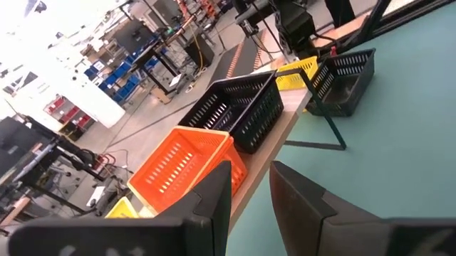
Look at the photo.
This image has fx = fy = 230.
how far do the fingers have to go forward to get to the black basket @ (238, 107)
Measure in m.
0.308
Does the hand's line of travel pass the black basket @ (238, 107) at a distance of 0.029 m or less? Yes or no?
No
